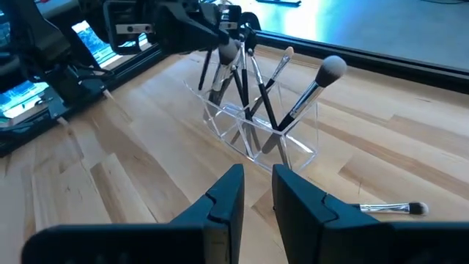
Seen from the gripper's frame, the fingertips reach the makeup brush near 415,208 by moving 146 mm right, 81 mm down and 76 mm forward.
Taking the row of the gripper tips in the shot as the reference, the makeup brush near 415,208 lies below it.
